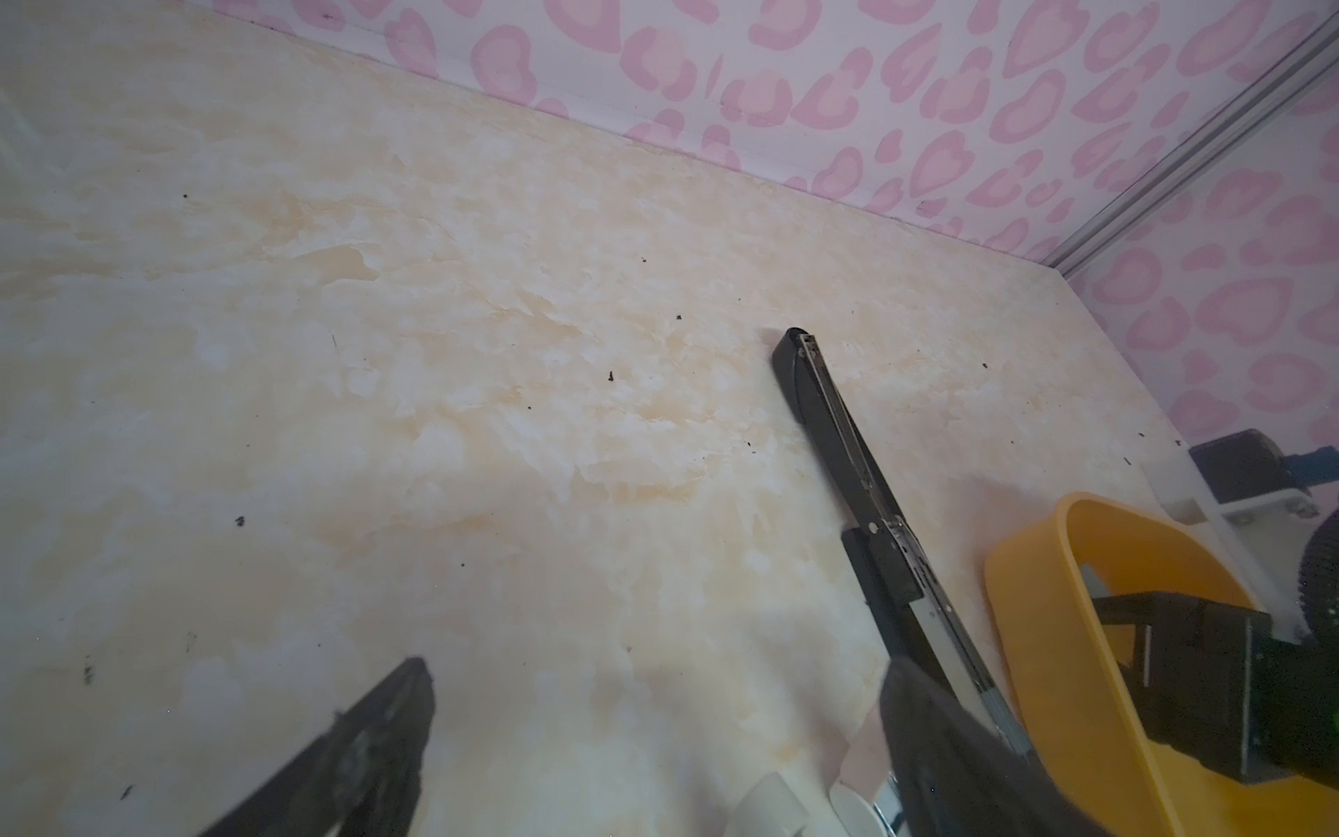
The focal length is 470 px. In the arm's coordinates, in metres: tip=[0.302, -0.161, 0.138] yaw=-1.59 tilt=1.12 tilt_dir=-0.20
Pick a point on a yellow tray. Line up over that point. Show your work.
Yellow tray: pixel (1141, 789)
Going straight down, the gripper lands at: (539, 734)
Gap right in the picture ≈ 0.256 m
Gap up in the picture ≈ -0.020 m
Picture right, in the arm's axes = (cos(yaw), sin(yaw)) = (cos(-1.59), sin(-1.59)) = (-0.019, -1.000)
Picture up, in the arm's axes = (-sin(yaw), cos(yaw)) = (1.000, -0.019)
Move = gap right × picture right + gap up × picture up = 0.256 × (-0.019, -1.000) + (-0.020) × (1.000, -0.019) = (-0.025, -0.256) m
New position = tip + move = (0.302, -0.161) + (-0.025, -0.256) = (0.277, -0.417) m
Distance to move = √((-0.025)² + (-0.256)²) = 0.257 m
Lined up before moving (within 0.02 m)? 0.257 ≥ 0.02, so no
